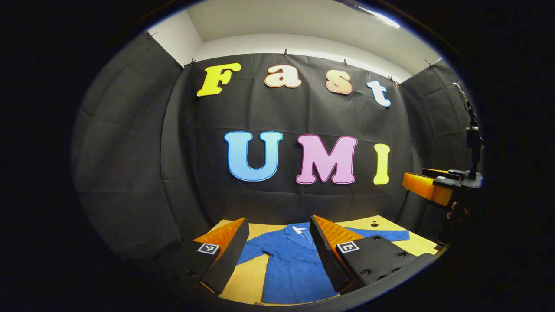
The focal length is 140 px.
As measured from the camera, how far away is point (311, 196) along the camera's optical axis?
783 mm

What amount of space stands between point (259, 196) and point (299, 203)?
0.809 ft

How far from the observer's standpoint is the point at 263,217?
0.792 metres

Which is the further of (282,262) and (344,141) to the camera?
(344,141)

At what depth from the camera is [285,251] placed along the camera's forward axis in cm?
51.7

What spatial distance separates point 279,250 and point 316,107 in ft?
2.979

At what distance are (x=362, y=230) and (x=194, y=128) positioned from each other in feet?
4.165

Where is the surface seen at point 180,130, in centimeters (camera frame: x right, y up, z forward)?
(-64.9, 22.7, 74.2)

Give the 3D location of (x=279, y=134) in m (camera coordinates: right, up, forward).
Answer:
(0.010, 0.162, 0.758)

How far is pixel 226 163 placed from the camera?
766 mm

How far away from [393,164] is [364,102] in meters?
0.556

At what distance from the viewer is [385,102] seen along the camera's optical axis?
0.739 meters

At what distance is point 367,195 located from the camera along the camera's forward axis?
778mm

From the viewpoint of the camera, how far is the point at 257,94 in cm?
74.4

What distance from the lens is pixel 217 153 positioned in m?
0.761

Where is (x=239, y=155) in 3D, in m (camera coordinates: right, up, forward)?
(-0.215, 0.028, 0.760)

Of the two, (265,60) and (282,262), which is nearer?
(282,262)

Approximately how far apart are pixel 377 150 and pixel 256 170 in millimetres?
813

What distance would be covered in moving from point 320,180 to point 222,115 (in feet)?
2.401

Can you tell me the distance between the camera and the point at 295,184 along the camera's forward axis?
778mm

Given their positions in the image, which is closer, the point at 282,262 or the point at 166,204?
the point at 282,262
